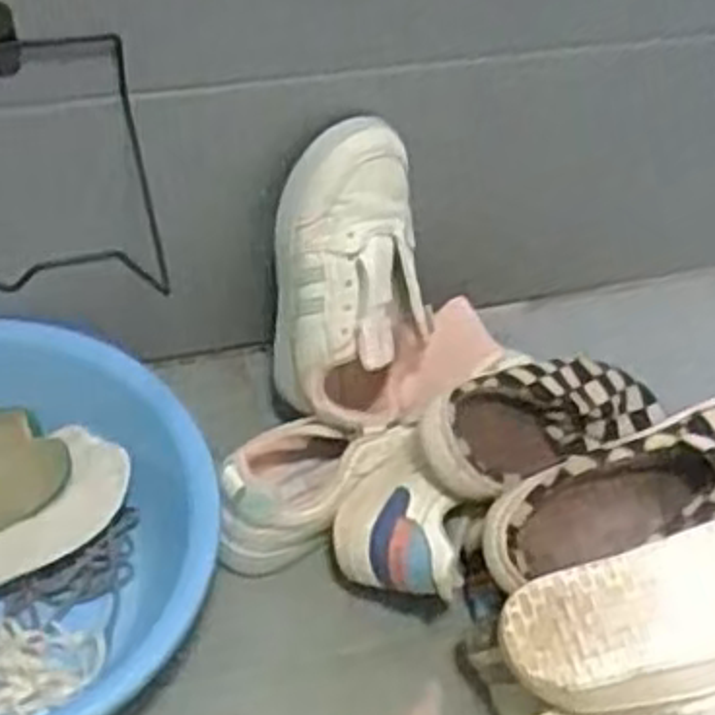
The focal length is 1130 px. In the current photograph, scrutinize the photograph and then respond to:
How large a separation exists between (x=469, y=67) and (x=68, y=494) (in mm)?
437

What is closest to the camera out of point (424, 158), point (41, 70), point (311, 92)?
point (41, 70)

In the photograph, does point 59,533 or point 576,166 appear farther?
point 576,166

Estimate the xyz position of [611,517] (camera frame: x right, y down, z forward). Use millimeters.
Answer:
(178, 112, 808)

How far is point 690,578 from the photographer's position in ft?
2.434

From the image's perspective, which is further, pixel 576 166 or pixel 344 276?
pixel 576 166

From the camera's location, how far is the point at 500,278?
3.324 ft

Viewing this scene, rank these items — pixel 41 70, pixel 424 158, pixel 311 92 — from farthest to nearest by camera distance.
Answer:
pixel 424 158 > pixel 311 92 > pixel 41 70

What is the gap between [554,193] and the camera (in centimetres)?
95.1

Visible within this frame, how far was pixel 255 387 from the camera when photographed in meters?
0.995

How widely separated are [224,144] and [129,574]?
322 mm

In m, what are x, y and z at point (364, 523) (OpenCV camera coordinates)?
(0.005, 0.117, 0.819)

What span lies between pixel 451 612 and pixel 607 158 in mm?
388

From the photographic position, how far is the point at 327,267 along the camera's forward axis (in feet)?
2.669

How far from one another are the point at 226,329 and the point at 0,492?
22.0cm

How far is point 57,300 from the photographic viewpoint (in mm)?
893

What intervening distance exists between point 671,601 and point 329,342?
28.7cm

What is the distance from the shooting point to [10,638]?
2.640 feet

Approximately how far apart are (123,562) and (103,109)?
331 mm

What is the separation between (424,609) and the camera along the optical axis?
865 mm

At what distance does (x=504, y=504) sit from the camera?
777 mm

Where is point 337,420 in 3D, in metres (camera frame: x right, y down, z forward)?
(-0.015, 0.047, 0.855)

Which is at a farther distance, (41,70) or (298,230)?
(298,230)
